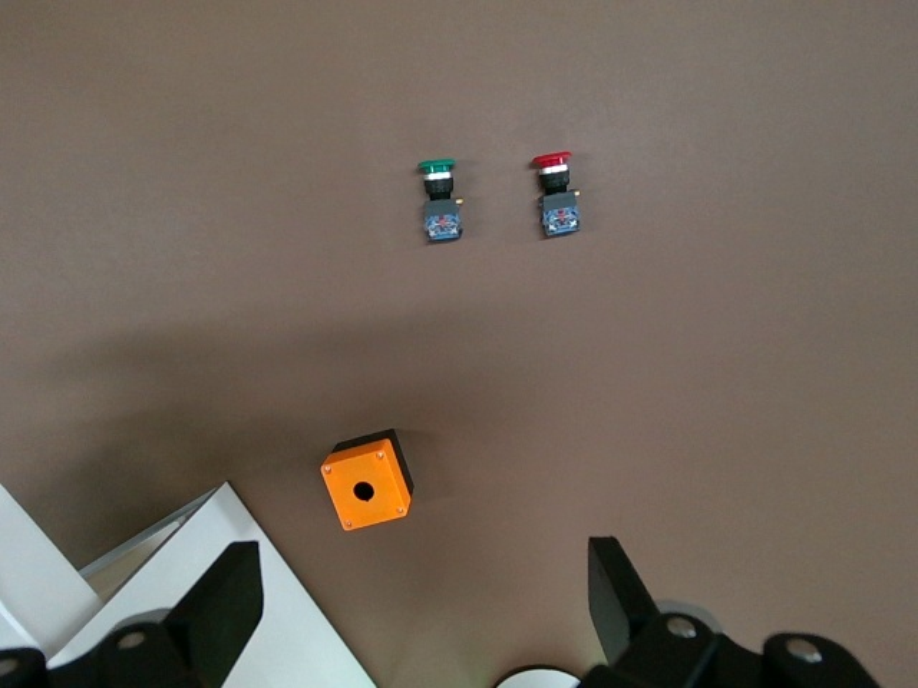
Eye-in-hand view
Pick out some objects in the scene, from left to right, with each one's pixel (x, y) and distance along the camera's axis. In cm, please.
- orange box: [367, 479], 58.1 cm
- green push button: [435, 165], 54.3 cm

